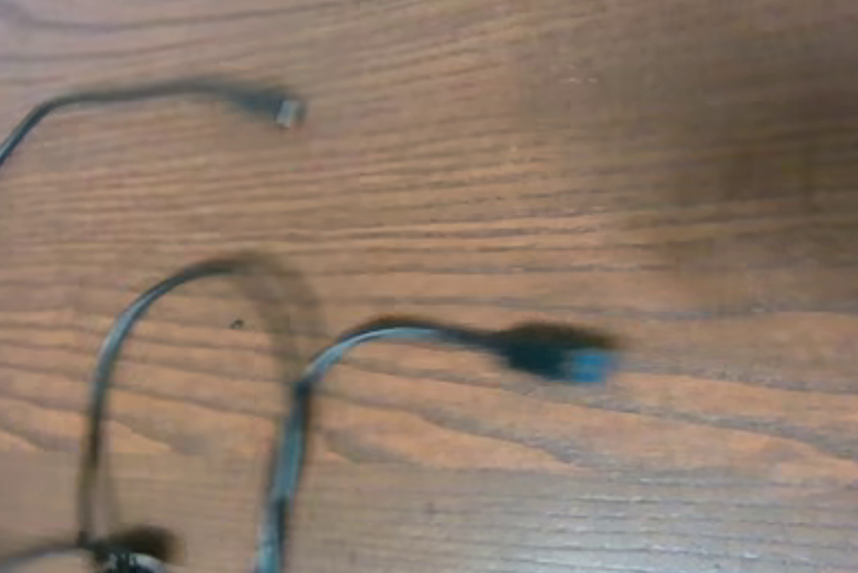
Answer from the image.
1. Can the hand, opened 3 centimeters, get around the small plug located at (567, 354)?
yes
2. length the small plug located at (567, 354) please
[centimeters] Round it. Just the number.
5
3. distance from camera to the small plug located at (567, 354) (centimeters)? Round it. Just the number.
25
